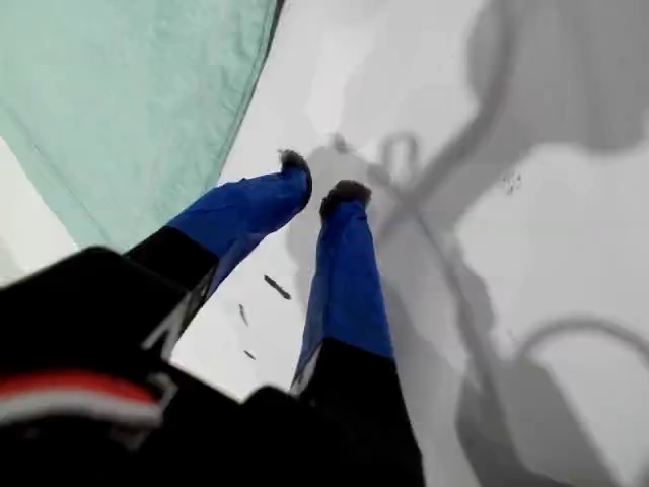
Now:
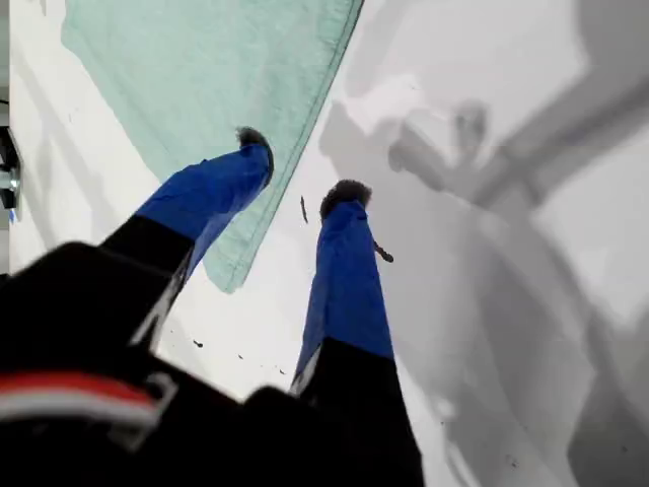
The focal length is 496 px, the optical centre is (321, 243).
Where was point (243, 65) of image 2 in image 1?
[153, 122]
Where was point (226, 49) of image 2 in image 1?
[136, 107]
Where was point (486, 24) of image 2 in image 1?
[352, 99]
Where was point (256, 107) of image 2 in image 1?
[164, 159]
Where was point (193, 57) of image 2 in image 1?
[103, 113]
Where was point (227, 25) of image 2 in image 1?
[137, 87]
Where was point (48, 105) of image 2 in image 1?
out of view
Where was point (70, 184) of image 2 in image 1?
out of view
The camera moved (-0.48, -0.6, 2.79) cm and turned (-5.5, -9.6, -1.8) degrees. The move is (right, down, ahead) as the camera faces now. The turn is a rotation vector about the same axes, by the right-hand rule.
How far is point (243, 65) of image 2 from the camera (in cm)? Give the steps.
Same point in image 1: (153, 122)
Lens distortion: small
Without the rotation = (153, 122) rotated by (5.5, 9.6, 1.8) degrees = (243, 72)
Shift in y = 72 - 65 = 7 px, too small to triangulate
Estimated depth ≈ 22.8 cm
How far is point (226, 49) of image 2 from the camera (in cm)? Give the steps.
Same point in image 1: (136, 107)
Lens distortion: small
Without the rotation = (136, 107) rotated by (5.5, 9.6, 1.8) degrees = (227, 57)
Shift in y = 57 - 49 = 8 px, too small to triangulate
Estimated depth ≈ 23.5 cm
